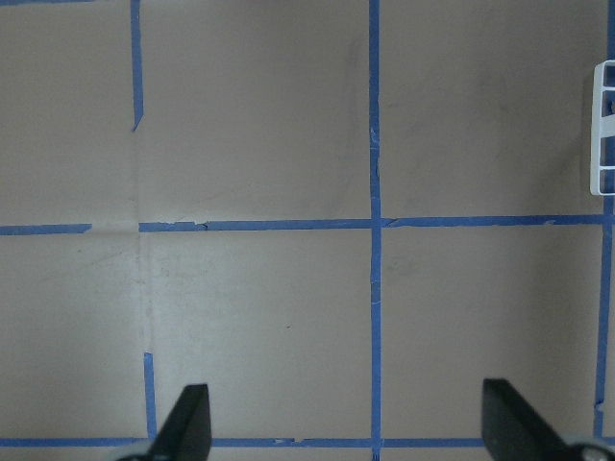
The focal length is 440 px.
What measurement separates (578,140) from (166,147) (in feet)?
1.39

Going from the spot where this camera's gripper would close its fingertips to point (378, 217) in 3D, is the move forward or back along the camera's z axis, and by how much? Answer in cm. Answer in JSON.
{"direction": "forward", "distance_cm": 30.5}

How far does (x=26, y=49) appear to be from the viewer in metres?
0.46

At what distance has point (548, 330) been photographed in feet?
1.54

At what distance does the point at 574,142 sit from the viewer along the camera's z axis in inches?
17.85

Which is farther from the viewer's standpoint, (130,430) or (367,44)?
(130,430)

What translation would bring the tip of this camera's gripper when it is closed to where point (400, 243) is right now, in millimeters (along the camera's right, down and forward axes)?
(81, -43, 307)

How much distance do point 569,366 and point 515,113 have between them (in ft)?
0.90

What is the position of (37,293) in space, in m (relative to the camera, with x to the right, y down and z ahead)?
(-0.299, 0.071, 0.481)

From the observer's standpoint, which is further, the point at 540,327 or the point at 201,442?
the point at 540,327

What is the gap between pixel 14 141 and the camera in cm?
46.7

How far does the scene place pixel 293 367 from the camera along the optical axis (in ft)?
1.58

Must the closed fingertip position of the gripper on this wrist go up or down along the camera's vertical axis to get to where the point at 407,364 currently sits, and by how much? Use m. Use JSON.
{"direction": "down", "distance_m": 0.087}

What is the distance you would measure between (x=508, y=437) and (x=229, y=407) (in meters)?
0.41

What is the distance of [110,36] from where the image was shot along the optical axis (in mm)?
456

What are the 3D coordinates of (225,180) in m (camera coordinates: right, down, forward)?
(-0.092, -0.050, 0.466)

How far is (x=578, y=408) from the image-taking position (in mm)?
477

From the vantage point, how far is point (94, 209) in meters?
0.47

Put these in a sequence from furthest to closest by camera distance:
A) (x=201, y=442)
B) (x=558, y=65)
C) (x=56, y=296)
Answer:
(x=56, y=296) > (x=558, y=65) > (x=201, y=442)

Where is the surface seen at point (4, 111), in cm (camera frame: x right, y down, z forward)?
(-32.5, -12.2, 46.5)

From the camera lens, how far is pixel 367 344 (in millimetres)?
477

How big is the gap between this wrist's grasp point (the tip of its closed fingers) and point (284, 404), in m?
0.35

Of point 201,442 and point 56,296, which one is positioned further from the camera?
point 56,296

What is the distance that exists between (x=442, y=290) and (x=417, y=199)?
10.0cm

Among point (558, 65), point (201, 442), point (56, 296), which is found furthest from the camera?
point (56, 296)

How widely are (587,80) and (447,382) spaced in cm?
34.5

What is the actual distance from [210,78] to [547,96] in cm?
34.4
